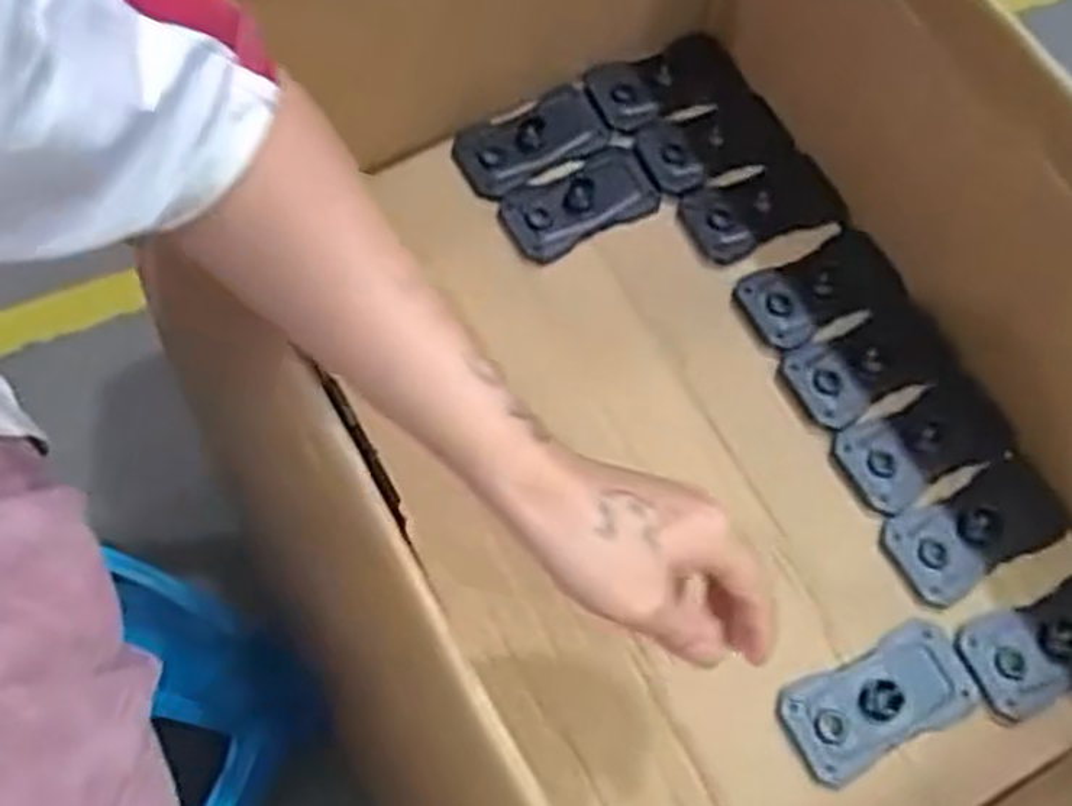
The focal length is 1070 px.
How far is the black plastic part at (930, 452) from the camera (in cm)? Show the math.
Edge pixels: (849, 484), (994, 402)
Actual span ~ 10.7 cm
Apparent span = sqrt((994 - 849)**2 + (484 - 402)**2) = 167 px
Distance = focal length * actual span / apparent span = 1070 * 10.7 / 167 = 68.6 cm
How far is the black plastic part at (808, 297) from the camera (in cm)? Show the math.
Edge pixels: (749, 322), (885, 254)
Actual span ~ 10.4 cm
Apparent span = sqrt((885 - 749)**2 + (322 - 254)**2) = 152 px
Distance = focal length * actual span / apparent span = 1070 * 10.4 / 152 = 73.2 cm
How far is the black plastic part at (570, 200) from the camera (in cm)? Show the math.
Edge pixels: (509, 238), (643, 173)
Actual span ~ 10.4 cm
Apparent span = sqrt((643 - 509)**2 + (238 - 173)**2) = 149 px
Distance = focal length * actual span / apparent span = 1070 * 10.4 / 149 = 74.7 cm
